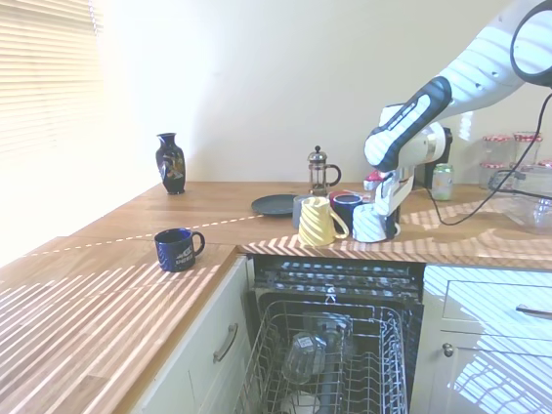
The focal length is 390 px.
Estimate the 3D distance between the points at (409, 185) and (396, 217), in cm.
10.3
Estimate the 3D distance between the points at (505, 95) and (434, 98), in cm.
10.8
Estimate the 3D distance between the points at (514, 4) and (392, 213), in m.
0.55
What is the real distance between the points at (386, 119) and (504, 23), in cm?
35.6
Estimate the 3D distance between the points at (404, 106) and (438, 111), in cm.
7.0
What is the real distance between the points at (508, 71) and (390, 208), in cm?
41.0
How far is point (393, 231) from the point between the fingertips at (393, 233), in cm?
1.6
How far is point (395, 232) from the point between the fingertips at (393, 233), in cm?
1.6
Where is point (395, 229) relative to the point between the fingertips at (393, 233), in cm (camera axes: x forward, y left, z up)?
-2.2, 0.2, 1.1
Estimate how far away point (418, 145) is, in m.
0.82
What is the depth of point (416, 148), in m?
0.82
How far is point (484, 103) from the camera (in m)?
0.66
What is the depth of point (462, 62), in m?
0.64
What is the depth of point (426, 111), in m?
0.69
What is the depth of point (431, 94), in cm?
67.7
